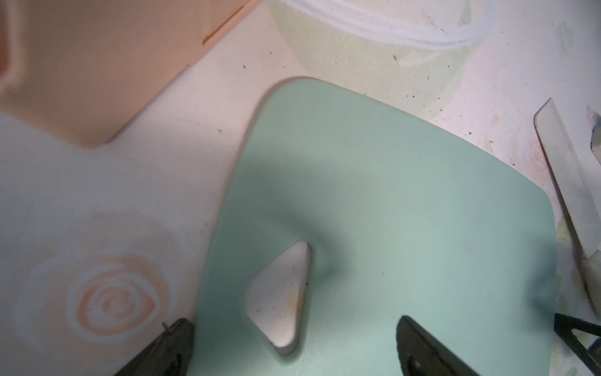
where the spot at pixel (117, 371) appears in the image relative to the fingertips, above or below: Below.
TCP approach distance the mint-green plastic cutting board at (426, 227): 5.6 cm.
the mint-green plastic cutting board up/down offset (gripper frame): 0.4 cm up.
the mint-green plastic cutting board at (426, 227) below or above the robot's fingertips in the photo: Above.
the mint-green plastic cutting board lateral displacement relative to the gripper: 8.9 cm to the right.
